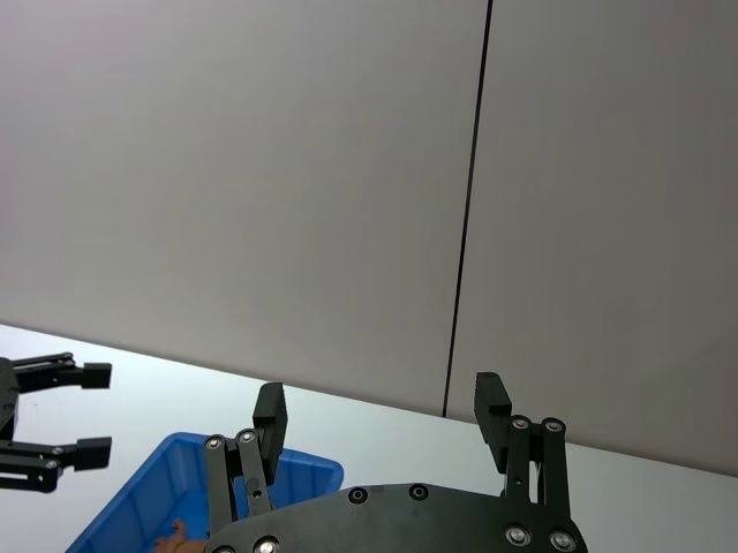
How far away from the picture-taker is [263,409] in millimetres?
159

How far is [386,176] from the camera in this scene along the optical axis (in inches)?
18.87

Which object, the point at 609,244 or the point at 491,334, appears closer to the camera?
the point at 609,244

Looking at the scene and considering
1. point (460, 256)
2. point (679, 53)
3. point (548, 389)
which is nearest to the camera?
point (679, 53)

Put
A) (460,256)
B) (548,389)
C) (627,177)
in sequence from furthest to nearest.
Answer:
(548,389)
(460,256)
(627,177)

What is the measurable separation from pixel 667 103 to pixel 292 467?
460 mm

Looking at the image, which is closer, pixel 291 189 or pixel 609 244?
pixel 609 244

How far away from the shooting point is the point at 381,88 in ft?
1.463

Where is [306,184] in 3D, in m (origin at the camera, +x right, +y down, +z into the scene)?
(-0.068, -0.103, 0.508)

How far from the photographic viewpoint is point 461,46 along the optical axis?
41.2 cm

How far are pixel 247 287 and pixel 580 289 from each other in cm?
39.4

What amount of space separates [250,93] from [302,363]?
1.116 ft

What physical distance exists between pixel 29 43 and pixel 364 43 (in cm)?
41.4

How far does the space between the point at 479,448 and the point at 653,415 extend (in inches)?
7.63

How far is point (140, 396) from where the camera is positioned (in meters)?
0.588

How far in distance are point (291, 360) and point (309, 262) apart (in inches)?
5.96

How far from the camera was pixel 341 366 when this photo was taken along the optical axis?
23.44 inches

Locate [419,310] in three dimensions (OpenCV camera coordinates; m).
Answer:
(0.061, 0.039, 0.530)

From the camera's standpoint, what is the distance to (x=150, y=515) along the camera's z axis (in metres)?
0.401

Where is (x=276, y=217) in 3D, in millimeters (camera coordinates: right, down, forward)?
(-107, -71, 535)

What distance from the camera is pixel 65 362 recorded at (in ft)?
1.069

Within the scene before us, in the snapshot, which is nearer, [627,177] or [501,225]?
[627,177]

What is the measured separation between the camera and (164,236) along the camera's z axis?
0.592 m
